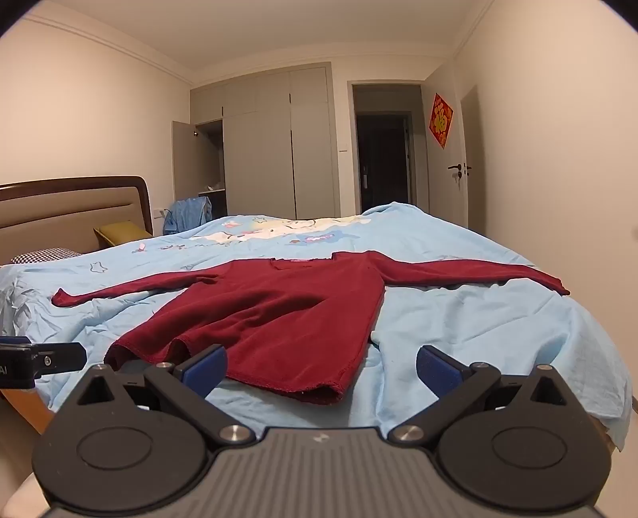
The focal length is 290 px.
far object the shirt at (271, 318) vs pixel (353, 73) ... pixel (353, 73)
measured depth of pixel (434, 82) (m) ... 2.34
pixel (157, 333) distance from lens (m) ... 0.33
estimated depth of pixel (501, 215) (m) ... 2.16
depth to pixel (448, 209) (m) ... 2.56
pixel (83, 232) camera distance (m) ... 1.56
